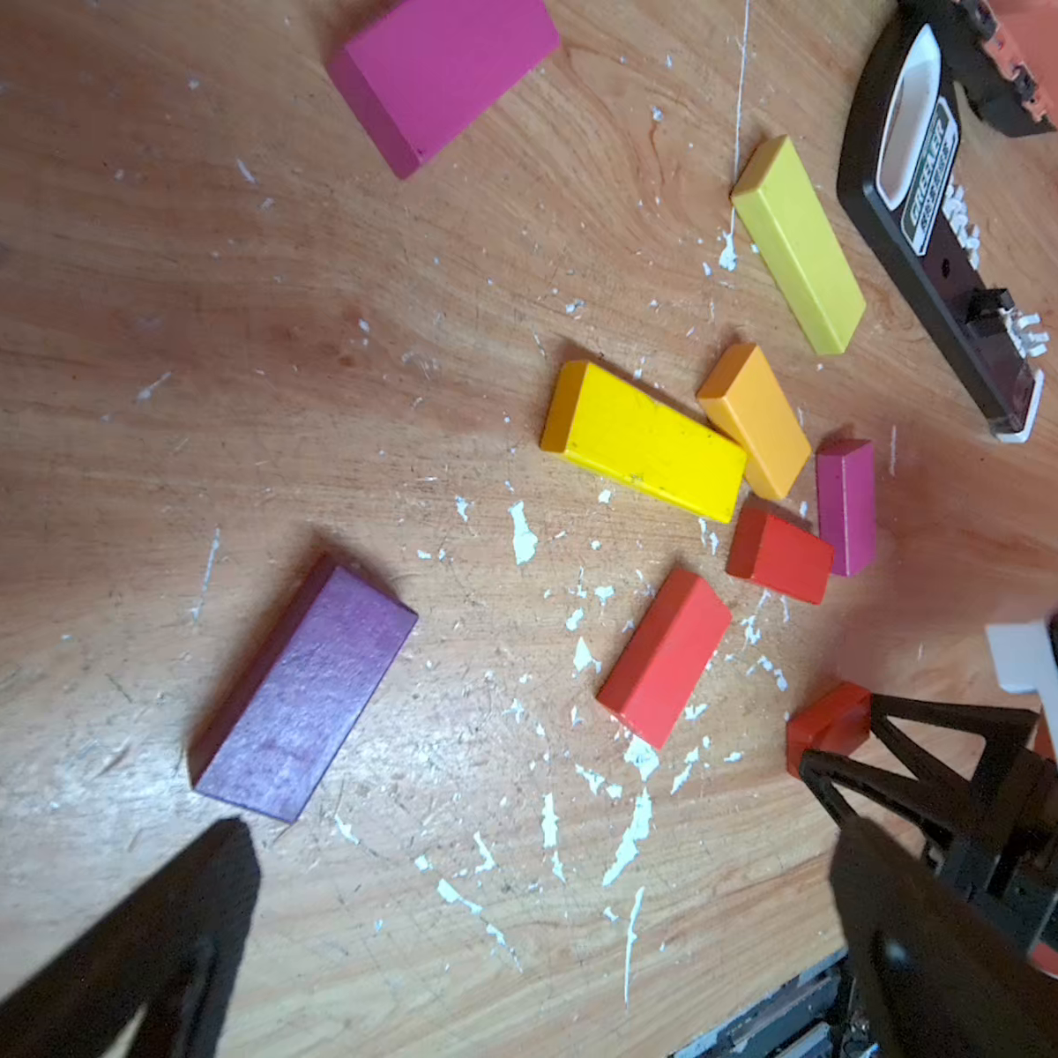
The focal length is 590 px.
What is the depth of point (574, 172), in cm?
19.4
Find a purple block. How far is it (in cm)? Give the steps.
Location: (307, 687)
Edge pixels: (244, 655), (355, 723)
Size in pixels = √((355 − 244)² + (723 − 655)²) = 130 px
Real size ≈ 3.3 cm
Distance = focal length × real size ÷ size in pixels = 590 × 3.3 ÷ 130 = 15.0 cm
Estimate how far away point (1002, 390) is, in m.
0.380
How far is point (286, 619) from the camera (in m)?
0.154
